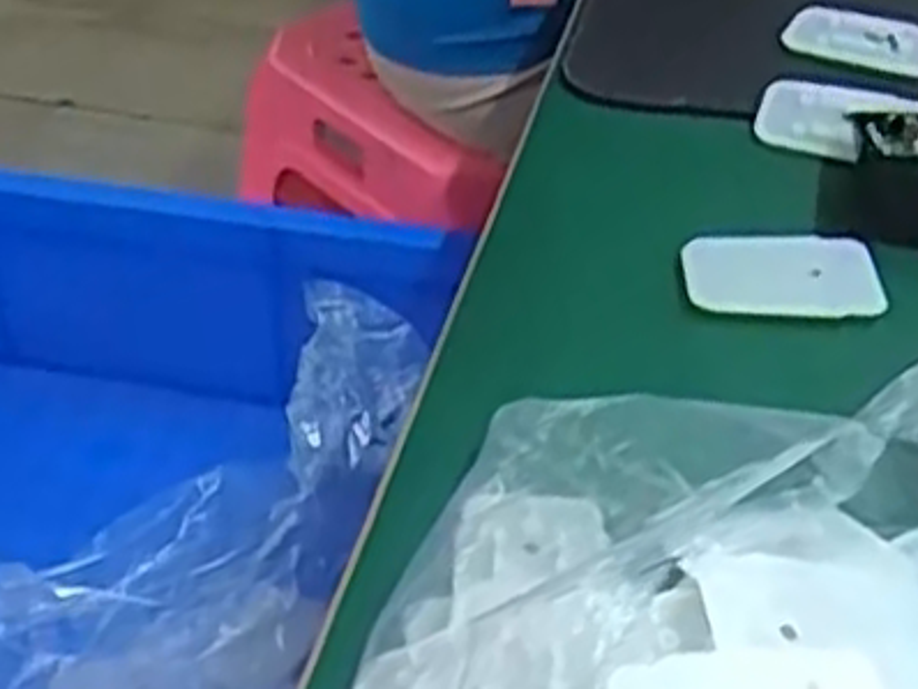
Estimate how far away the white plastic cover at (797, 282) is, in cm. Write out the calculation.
Edge pixels: (682, 277), (878, 277)
Physical size ≈ 7.4 cm
Apparent size = 878 - 682 = 196 px
Focal length ≈ 1390 px
Depth = focal length × physical size / apparent size = 1390 × 7.4 / 196 = 52.5 cm
